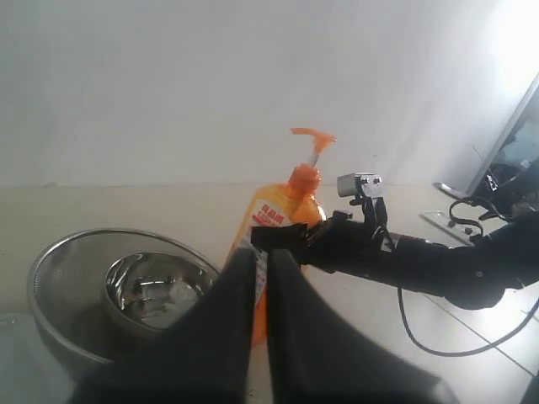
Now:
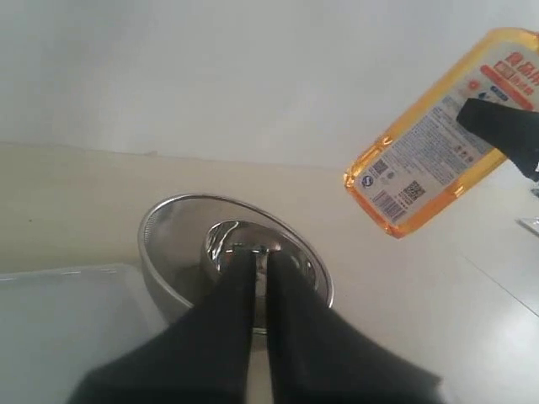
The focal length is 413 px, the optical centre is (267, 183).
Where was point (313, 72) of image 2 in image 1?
[217, 92]
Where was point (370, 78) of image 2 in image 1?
[275, 94]
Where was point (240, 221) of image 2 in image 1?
[144, 253]
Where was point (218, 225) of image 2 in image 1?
[119, 261]
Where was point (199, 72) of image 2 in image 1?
[94, 99]
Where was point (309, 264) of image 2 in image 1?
hidden
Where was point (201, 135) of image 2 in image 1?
[104, 161]
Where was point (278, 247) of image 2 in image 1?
[184, 275]
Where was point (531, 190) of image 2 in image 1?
[433, 184]
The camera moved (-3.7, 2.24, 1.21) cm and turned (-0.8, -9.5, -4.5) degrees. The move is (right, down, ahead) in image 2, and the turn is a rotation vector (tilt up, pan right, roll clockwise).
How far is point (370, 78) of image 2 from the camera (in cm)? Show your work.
In image 1: (275, 94)
Lens distortion: small
Corrected for the turn = (275, 94) rotated by (0.8, 9.5, 4.5) degrees = (352, 90)
Disparity in x = 352 − 370 = -18 px
Pixels from centre = 352 − 267 = 85 px
Depth = (focal length × move right − pixels from centre × move ahead) ÷ disparity = (413 × (-3.7) − 85 × 1.21) ÷ (-18) = (-1528.1 − 102.85) ÷ (-18) = -1630.95 ÷ (-18) = 90.6 cm
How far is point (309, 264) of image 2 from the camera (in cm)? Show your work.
In image 1: hidden, so can't triangulate
Estimated depth ≈ 49.4 cm
